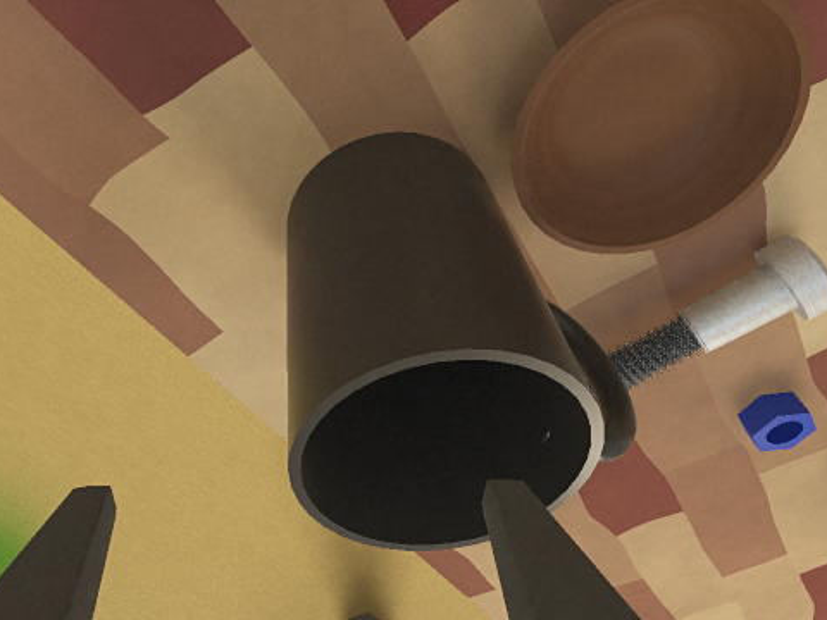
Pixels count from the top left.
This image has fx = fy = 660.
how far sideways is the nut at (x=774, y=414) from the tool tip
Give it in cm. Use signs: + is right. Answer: +21.6
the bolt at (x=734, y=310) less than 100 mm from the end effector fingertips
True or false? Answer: false
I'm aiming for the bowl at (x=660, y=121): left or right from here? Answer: right
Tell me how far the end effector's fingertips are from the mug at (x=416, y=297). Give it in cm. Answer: 5.4
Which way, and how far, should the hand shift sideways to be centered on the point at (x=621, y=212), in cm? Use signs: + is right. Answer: +11.3
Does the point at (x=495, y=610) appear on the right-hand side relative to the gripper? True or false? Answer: true
